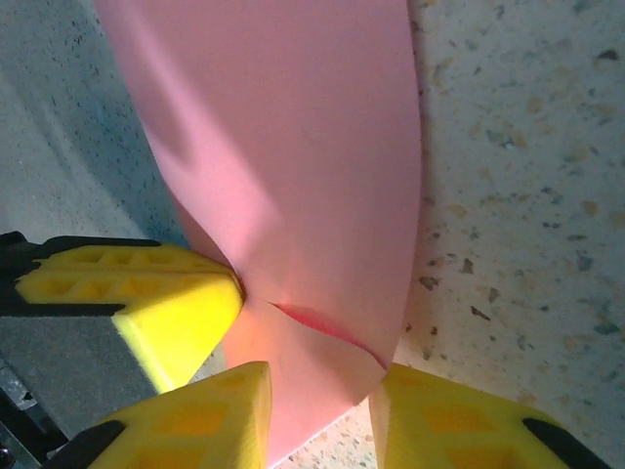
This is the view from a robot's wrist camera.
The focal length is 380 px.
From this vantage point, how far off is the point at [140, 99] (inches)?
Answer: About 6 inches
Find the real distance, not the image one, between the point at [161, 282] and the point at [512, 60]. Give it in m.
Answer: About 0.11 meters
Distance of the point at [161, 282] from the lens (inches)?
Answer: About 5 inches
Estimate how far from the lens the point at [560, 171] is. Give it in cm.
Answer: About 6 centimeters
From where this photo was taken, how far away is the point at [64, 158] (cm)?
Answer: About 23 centimeters
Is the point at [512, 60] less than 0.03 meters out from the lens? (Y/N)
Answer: N
